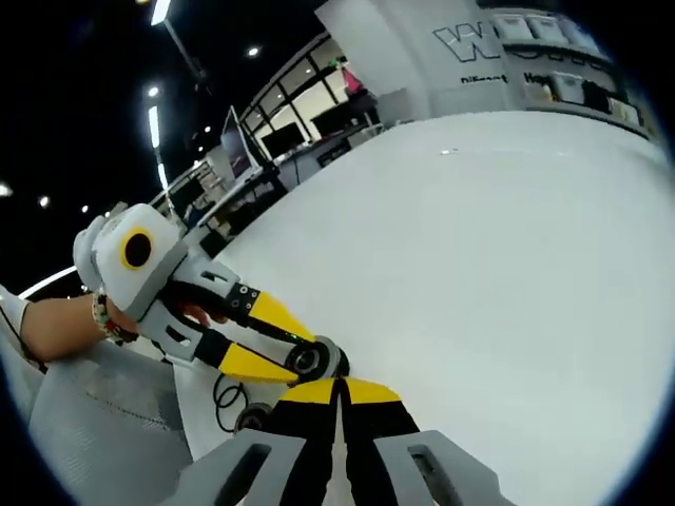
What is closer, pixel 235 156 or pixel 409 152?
pixel 409 152

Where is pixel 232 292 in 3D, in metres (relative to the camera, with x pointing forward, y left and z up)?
(0.144, 0.076, -0.017)

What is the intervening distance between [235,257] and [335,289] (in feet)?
1.04

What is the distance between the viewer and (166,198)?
3.50 m

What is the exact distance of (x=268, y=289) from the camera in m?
0.27

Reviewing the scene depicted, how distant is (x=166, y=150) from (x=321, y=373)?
4739mm

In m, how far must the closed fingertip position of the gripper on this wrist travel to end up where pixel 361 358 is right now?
0.02

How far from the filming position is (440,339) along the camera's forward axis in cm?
12.4

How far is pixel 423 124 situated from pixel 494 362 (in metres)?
0.87

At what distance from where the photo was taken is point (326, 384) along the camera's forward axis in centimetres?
9.5

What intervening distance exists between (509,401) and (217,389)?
0.24 meters

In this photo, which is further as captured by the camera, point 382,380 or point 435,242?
point 435,242

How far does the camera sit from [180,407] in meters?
0.17

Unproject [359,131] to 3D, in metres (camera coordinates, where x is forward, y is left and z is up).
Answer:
(1.986, -0.195, 1.414)

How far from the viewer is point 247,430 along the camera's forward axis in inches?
2.01

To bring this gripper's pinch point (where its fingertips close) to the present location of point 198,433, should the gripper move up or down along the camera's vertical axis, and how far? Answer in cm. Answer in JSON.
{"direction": "down", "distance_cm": 9.9}

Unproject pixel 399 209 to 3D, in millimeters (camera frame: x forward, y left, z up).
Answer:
(268, -74, 74)

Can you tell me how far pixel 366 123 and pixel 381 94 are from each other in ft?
1.30

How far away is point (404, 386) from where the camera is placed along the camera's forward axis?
114 millimetres

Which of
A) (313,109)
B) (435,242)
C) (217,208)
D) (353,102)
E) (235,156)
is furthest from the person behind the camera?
(313,109)

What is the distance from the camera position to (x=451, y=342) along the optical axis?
0.392 feet

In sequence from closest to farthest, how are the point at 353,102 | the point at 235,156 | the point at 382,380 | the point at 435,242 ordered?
the point at 382,380
the point at 435,242
the point at 235,156
the point at 353,102

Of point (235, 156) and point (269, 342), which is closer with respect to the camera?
point (269, 342)

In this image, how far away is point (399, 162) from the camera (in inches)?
16.22

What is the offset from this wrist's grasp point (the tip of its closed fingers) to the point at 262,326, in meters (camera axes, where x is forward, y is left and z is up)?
(0.018, 0.058, 0.022)

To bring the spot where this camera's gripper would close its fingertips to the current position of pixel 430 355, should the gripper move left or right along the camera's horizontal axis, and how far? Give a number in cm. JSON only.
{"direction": "right", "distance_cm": 5.1}

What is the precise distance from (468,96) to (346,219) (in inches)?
39.85
